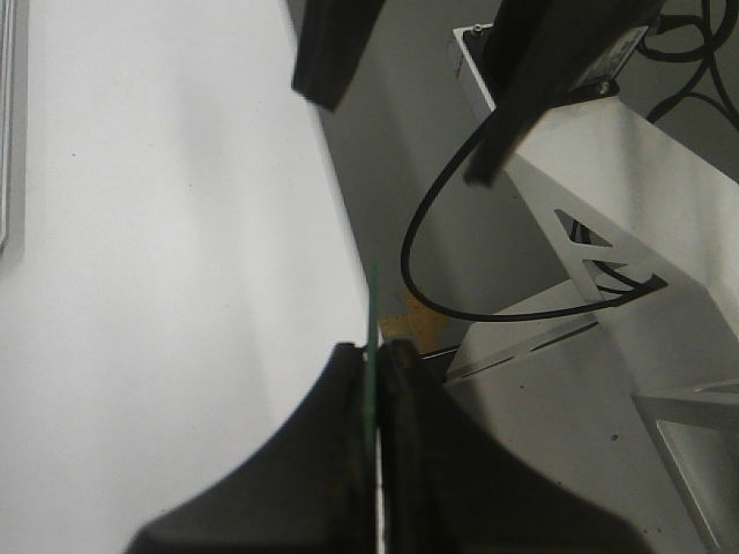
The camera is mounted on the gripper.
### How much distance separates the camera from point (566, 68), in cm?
Approx. 12.1 cm

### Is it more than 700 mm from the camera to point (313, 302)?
No

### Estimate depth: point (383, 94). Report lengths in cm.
Approx. 140.4 cm

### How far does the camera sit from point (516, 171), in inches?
Approx. 15.4 in

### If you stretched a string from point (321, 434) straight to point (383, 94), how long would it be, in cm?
Approx. 138.7 cm

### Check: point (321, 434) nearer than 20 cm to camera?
Yes

